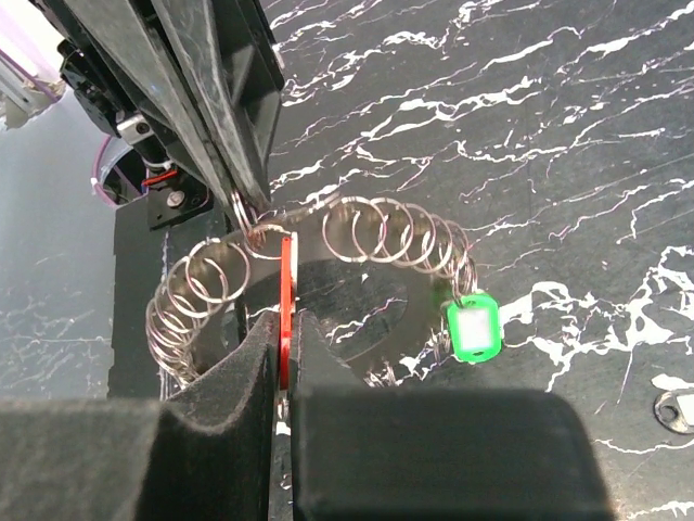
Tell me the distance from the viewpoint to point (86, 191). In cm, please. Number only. 52.4
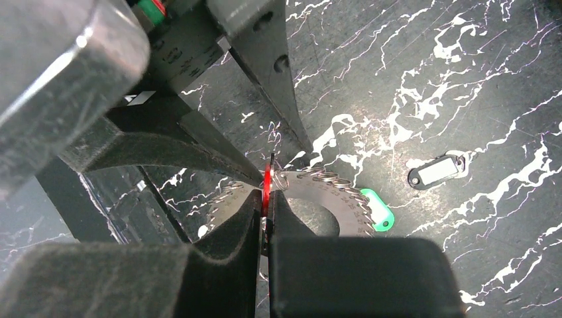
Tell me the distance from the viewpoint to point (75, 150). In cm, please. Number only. 8.7
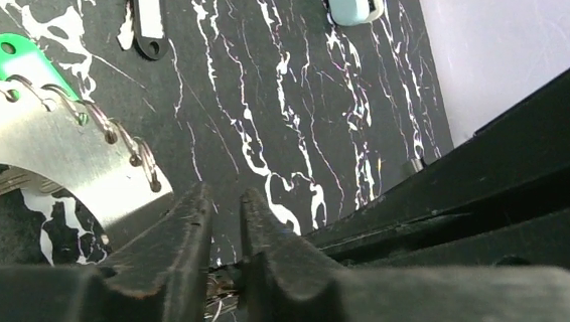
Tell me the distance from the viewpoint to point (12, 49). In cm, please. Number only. 16.1
